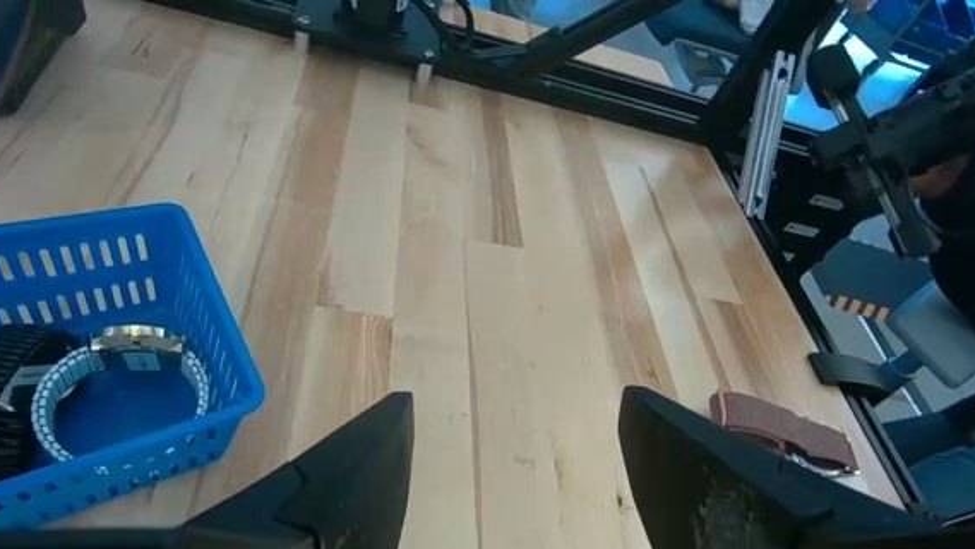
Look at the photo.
What about the blue tray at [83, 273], within 30 cm of the jaw tips? Yes or no? -> yes
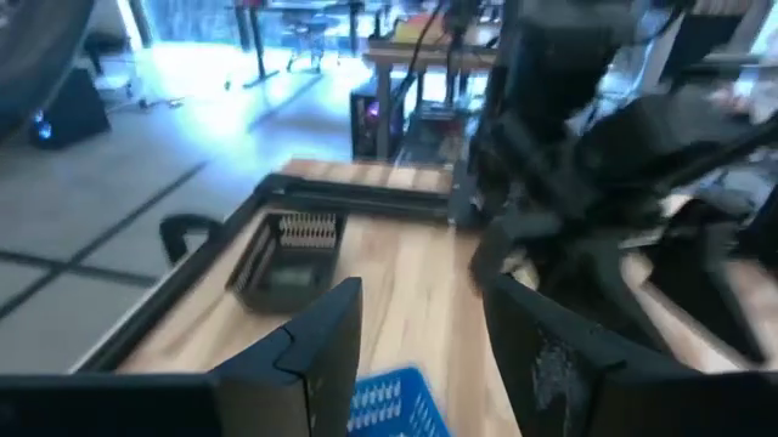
What about the blue tray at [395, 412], within 50 cm of the jaw tips? Yes or no? -> yes
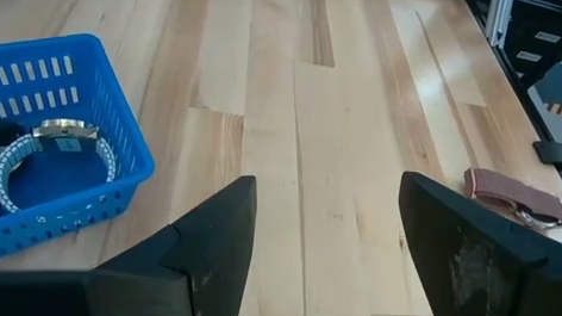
What about the blue tray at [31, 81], within 33 cm of the jaw tips? Yes or no? -> yes
